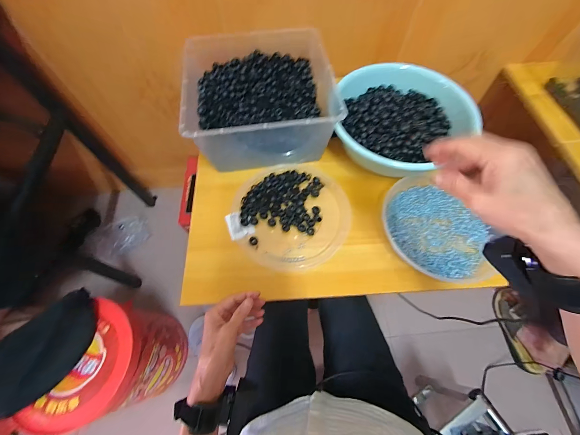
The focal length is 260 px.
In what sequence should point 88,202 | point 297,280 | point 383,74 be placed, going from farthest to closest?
point 88,202
point 383,74
point 297,280

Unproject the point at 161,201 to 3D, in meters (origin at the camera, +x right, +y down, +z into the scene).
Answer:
(-0.576, -0.071, 1.142)

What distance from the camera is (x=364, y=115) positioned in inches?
22.20

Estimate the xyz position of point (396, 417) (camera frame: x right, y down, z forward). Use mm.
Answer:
(166, 313, 398)

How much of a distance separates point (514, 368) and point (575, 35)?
0.96 m

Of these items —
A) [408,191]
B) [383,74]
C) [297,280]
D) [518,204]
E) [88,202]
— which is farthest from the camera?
[88,202]

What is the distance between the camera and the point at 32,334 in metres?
0.49

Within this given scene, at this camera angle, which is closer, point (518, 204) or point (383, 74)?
point (518, 204)

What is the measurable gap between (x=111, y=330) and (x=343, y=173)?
2.075ft

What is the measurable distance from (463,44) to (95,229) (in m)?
1.39

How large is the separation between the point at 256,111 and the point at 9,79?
53.8 cm

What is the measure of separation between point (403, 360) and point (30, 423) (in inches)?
37.58

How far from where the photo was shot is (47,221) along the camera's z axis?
840 millimetres

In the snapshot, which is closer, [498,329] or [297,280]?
[297,280]

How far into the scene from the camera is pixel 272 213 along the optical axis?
522 mm

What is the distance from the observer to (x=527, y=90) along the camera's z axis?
0.68 m

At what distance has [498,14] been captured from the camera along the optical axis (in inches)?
24.96

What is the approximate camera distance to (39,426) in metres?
0.50

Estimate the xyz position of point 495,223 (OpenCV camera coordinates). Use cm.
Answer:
(18.5, 0.5, 23.0)

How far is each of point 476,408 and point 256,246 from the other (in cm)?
57.6

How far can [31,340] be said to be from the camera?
1.610 ft

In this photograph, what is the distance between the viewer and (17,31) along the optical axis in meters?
0.57
